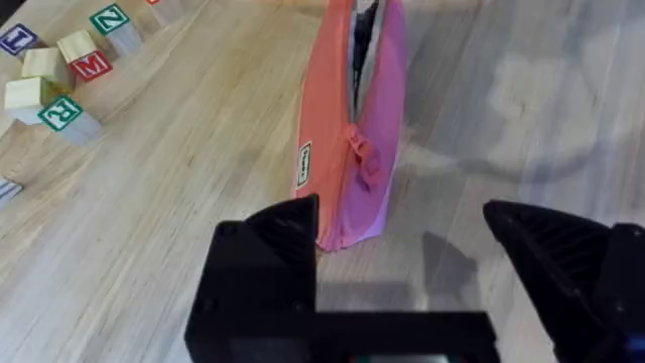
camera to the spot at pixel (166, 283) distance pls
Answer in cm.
Its depth is about 30.4 centimeters.
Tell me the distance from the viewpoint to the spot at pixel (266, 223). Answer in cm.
14.8 centimeters.
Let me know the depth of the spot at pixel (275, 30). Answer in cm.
It's about 39.5 centimeters away.
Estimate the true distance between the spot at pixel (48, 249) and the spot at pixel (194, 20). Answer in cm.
Best guess: 26.5 centimeters.
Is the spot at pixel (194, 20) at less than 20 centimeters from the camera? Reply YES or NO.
NO
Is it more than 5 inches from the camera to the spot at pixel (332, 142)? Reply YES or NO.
YES
